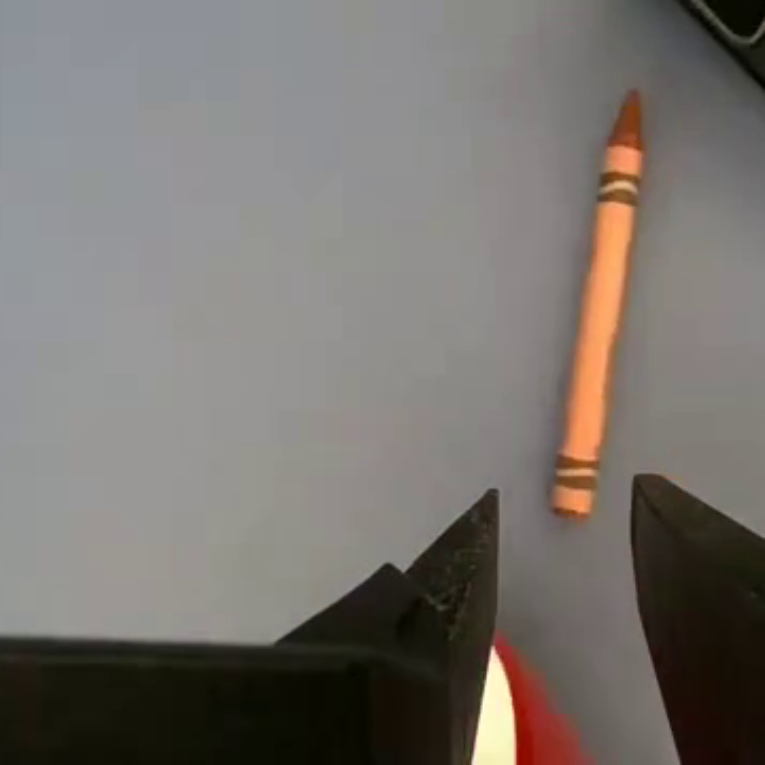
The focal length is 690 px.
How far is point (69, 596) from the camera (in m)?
0.172
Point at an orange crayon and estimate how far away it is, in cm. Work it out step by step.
Location: (617, 200)
Edge pixels: (570, 516), (633, 91)
Span in the image = sqrt((633 - 570)^2 + (516 - 91)^2) = 430 px
Physical span ≈ 9.4 cm
Distance = focal length * physical span / span in the image = 690 * 9.4 / 430 = 15.1 cm
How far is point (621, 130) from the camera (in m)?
0.148
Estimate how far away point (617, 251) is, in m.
0.148
